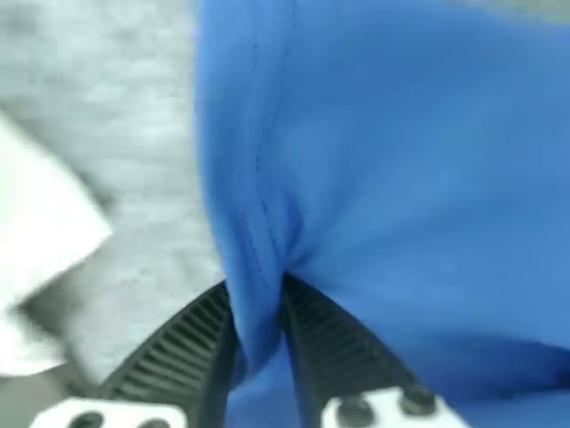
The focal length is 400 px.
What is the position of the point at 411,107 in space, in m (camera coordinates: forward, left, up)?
(0.101, -0.032, 0.027)

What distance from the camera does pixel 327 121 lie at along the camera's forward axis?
0.10 m

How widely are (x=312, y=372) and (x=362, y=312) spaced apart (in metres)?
0.05

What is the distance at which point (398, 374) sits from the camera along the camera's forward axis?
0.08m

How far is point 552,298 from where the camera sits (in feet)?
0.40

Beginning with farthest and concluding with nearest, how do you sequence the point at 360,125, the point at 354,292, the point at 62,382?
the point at 62,382
the point at 354,292
the point at 360,125

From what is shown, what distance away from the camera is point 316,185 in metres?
0.11

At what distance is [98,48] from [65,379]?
115 mm

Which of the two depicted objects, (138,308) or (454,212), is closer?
(454,212)

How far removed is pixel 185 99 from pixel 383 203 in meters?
0.06

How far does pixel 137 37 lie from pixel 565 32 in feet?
0.33

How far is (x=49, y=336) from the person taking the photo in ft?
0.45

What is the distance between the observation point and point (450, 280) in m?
0.12

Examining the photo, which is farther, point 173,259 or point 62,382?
point 62,382

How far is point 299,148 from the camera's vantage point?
106mm

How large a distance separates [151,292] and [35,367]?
2.08 inches

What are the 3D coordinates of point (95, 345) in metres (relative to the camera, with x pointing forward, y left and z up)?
(0.139, 0.065, -0.045)

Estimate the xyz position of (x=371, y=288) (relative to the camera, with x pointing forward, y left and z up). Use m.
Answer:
(0.123, -0.027, -0.022)

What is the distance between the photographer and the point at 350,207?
0.373ft

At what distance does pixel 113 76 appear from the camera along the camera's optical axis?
102 millimetres

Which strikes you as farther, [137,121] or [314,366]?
[137,121]

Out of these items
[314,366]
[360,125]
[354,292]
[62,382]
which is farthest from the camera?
[62,382]

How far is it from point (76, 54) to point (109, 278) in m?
0.07
